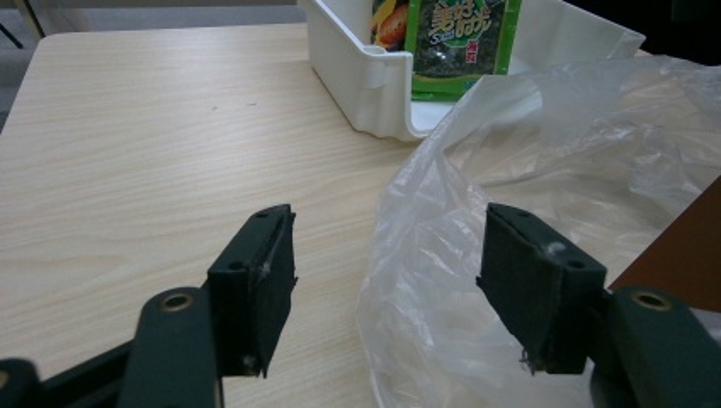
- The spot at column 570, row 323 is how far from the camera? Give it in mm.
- ~73 millimeters.
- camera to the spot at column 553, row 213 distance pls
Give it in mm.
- ~273 millimeters.
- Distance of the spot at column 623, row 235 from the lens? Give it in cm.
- ~26.3 centimeters.
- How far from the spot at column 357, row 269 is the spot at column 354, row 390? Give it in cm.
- ~6.9 centimeters.
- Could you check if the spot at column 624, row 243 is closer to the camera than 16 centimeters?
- No.
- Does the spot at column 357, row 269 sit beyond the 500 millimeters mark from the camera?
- No.
